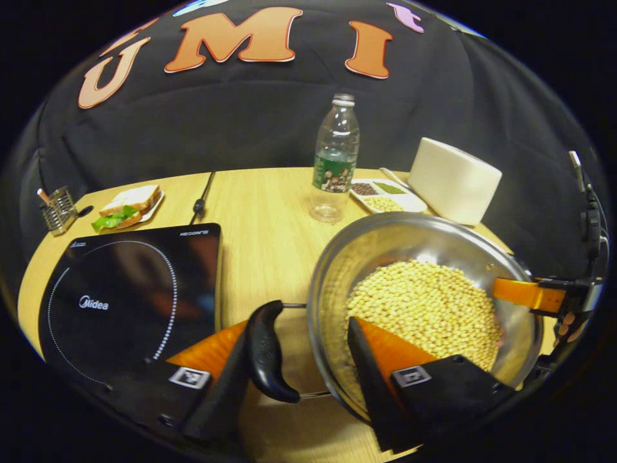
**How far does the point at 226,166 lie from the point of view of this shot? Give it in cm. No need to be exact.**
52 cm

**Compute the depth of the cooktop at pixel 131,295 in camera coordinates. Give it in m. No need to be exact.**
0.13 m

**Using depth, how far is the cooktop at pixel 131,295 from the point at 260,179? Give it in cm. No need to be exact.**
40 cm

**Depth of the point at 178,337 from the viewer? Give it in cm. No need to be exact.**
11 cm

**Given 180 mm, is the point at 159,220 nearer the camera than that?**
no

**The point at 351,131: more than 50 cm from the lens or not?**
no

